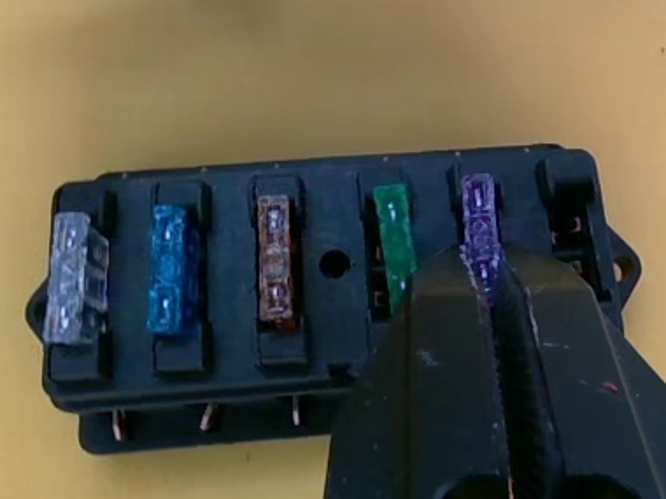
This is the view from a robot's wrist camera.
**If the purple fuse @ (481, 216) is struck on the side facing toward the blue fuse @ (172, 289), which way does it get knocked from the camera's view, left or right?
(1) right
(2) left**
(1)

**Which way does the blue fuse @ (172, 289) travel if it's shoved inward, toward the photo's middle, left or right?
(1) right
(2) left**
(1)

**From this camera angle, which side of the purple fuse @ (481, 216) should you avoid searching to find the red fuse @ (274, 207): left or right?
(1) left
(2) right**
(2)

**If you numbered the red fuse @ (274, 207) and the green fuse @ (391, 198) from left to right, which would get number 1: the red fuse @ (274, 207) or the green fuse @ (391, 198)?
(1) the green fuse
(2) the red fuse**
(2)

